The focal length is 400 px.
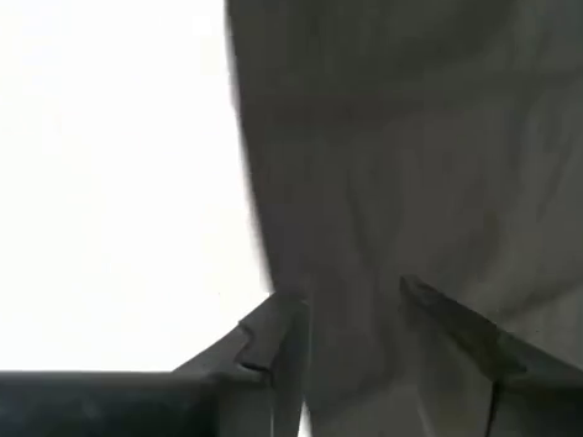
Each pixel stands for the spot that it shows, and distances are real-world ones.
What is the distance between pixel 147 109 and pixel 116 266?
0.051 m

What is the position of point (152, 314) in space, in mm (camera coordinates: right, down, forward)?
(-47, 33, 139)

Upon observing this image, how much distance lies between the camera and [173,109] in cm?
12.9

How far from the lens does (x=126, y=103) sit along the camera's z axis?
0.123 meters

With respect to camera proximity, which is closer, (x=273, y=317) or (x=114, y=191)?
(x=273, y=317)

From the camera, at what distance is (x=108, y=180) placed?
4.94 inches

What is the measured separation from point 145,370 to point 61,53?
103 millimetres

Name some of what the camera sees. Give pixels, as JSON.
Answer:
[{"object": "napkin", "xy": [455, 157]}]

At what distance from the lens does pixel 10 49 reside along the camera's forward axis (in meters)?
0.111

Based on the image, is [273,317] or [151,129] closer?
[273,317]

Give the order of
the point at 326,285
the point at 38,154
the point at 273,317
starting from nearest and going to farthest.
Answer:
the point at 273,317, the point at 38,154, the point at 326,285

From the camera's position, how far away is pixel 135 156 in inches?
5.00

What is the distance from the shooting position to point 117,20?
4.67 inches

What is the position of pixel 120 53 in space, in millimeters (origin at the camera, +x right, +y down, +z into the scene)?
(-50, -48, 120)

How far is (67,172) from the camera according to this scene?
12.1cm

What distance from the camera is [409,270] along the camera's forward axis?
7.04 inches

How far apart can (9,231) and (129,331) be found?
4.7cm

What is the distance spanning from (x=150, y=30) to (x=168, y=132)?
0.030 meters
